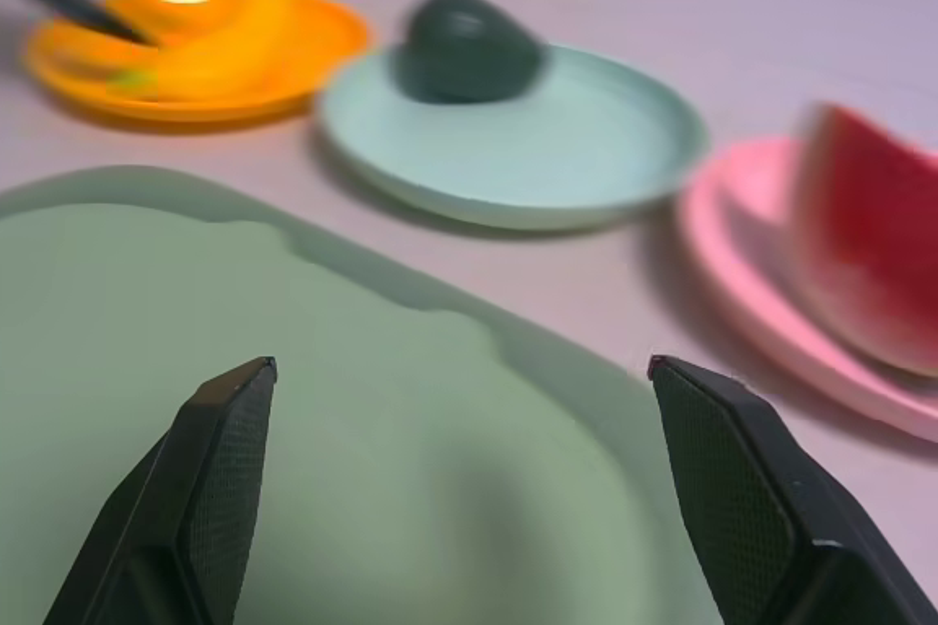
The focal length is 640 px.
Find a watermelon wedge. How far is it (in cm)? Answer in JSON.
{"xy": [862, 235], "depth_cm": 22.7}
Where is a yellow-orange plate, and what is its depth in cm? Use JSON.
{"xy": [77, 61], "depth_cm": 36.8}
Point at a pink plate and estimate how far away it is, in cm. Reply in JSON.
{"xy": [731, 207], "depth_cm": 28.8}
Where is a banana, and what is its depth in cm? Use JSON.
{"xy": [225, 61], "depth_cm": 35.8}
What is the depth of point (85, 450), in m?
0.197
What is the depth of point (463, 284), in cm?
26.0
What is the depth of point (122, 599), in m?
0.074
